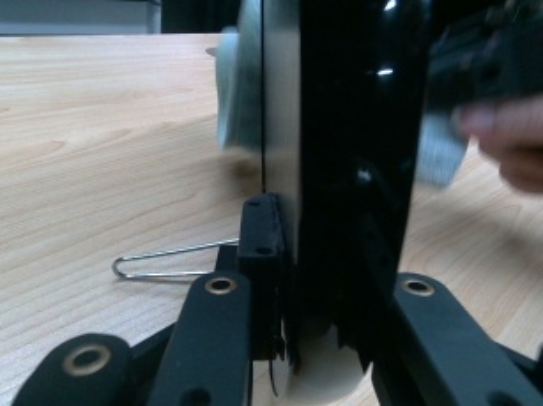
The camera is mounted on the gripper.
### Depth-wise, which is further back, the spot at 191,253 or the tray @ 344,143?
My answer is the spot at 191,253.

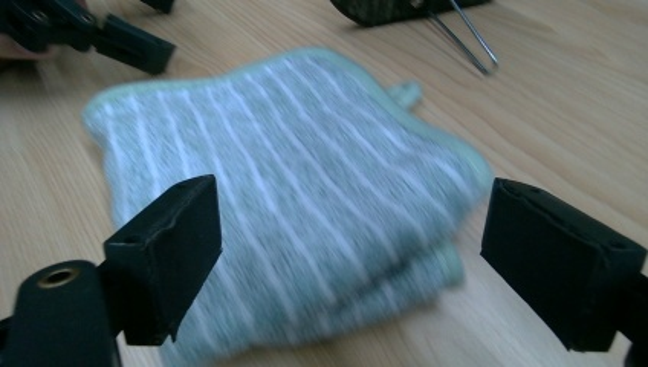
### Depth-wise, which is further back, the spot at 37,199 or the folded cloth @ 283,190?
My answer is the spot at 37,199.

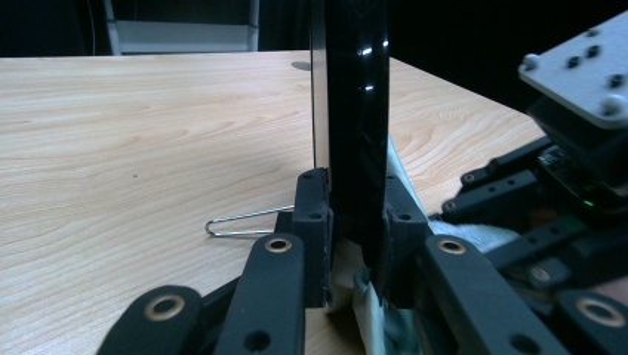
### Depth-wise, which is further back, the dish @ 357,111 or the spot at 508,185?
My answer is the spot at 508,185.

